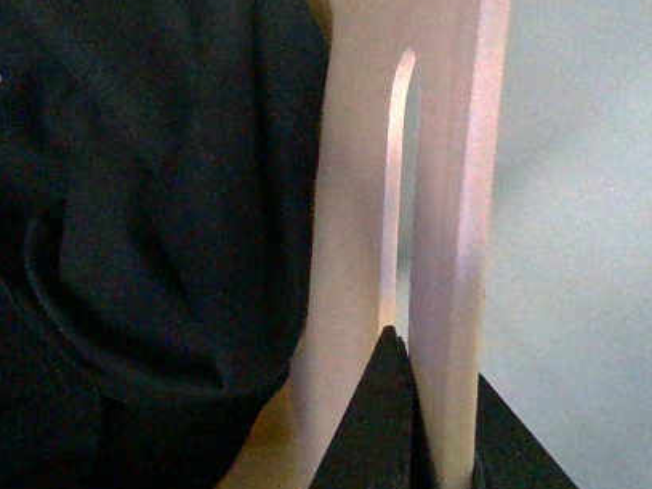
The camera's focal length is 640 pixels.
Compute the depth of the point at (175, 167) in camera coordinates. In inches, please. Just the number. 7.5
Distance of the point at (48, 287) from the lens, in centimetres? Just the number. 20.8
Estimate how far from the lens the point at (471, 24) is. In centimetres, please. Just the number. 6.6
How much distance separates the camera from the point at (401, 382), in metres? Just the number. 0.081
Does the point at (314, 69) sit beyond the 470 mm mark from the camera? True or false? False
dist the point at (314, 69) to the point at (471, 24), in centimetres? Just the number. 12.7
